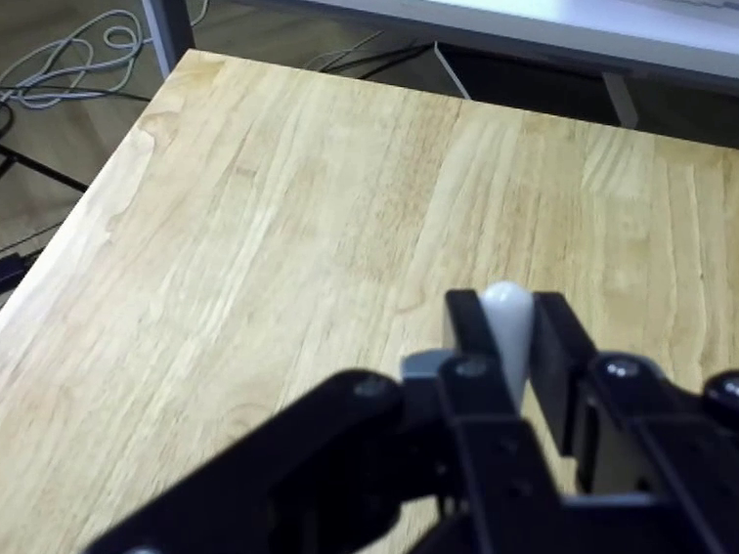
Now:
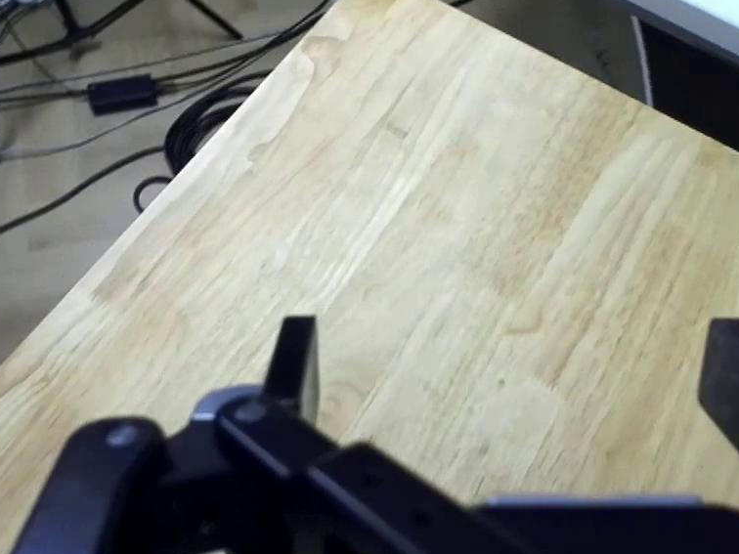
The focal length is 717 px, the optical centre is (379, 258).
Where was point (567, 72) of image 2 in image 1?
[389, 90]
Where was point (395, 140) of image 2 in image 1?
[246, 180]
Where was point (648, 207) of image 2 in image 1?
[493, 177]
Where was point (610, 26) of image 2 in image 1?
hidden
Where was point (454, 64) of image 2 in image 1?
[284, 108]
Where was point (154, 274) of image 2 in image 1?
[27, 358]
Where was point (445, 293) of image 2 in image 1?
[327, 296]
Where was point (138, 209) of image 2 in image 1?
hidden
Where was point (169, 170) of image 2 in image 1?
hidden
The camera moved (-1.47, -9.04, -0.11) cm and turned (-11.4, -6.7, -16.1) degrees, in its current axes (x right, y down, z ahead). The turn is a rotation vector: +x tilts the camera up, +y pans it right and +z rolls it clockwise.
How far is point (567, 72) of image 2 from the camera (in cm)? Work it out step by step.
Match in image 1: (389, 90)
Lens distortion: small
Corrected for the turn = (389, 90) rotated by (11.4, 6.7, 16.1) degrees = (548, -49)
Parallax in y = -49 - 72 = -121 px
Pixels from centre = -49 - 258 = -307 px
Depth = (focal length × move down - pixels from centre × move ahead) / parallax = (717 × (-9.04) - (-307) × (-0.11)) / (-121) = (-6481.68 - 33.77) / (-121) = -6515.45 / (-121) = 53.8 cm
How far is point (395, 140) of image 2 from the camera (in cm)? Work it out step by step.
Match in image 1: (246, 180)
Lens distortion: small
Corrected for the turn = (246, 180) rotated by (11.4, 6.7, 16.1) degrees = (374, 10)
Parallax in y = 10 - 140 = -130 px
Pixels from centre = 10 - 258 = -248 px
Depth = (focal length × move down - pixels from centre × move ahead) / parallax = (717 × (-9.04) - (-248) × (-0.11)) / (-130) = (-6481.68 - 27.28) / (-130) = -6508.96 / (-130) = 50.1 cm
